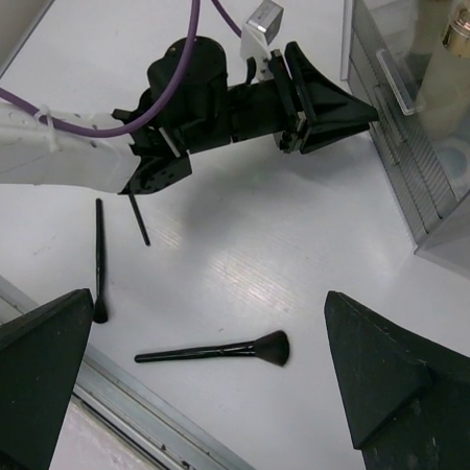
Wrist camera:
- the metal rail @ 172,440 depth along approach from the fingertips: 5.6 cm
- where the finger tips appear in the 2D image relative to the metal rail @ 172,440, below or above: above
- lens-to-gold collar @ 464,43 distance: 27.3 cm
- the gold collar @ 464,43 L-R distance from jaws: 16.8 cm right
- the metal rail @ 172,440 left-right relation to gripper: left
